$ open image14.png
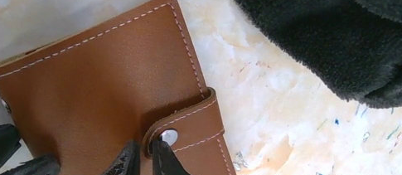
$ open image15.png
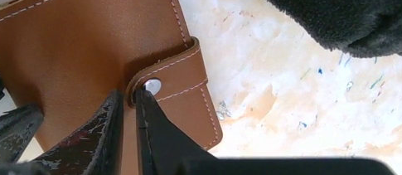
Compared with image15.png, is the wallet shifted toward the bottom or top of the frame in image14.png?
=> Bottom.
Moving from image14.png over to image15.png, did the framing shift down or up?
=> Down.
